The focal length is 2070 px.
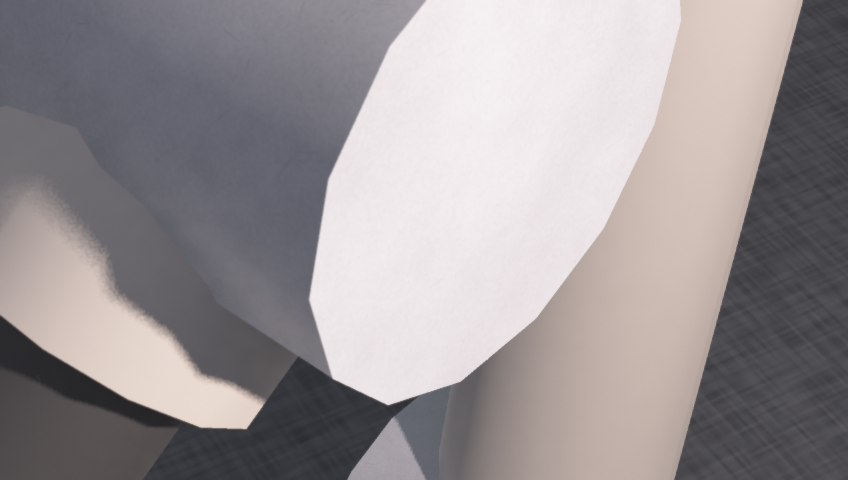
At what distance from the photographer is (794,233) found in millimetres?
1089

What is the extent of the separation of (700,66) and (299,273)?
269mm

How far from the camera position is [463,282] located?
39.3 cm

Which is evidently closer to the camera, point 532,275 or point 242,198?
point 242,198

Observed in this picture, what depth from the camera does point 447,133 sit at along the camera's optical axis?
36.2 cm

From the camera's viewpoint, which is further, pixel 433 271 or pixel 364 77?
pixel 433 271

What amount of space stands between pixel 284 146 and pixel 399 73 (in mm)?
23

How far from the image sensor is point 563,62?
0.383 m

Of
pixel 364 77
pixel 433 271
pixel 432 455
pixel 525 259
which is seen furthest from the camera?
pixel 432 455

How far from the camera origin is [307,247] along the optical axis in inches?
13.70

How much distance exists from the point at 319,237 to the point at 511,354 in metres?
0.326

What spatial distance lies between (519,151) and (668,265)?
0.846 ft

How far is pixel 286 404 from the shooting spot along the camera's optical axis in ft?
3.269

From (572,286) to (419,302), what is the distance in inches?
10.30

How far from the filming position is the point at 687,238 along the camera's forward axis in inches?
24.88

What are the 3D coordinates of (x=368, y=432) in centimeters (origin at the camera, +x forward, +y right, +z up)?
(98.3, -2.6, -9.2)

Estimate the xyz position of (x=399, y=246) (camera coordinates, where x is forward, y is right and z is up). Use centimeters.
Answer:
(36.7, -0.4, -0.1)

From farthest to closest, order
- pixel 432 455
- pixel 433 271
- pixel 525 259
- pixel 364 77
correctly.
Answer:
pixel 432 455 > pixel 525 259 > pixel 433 271 > pixel 364 77

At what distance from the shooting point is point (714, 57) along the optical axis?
0.595 meters

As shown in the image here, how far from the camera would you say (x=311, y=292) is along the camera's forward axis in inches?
13.83

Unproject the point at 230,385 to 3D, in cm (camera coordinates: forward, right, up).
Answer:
(39.6, -3.7, -2.8)

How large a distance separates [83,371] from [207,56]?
0.068m
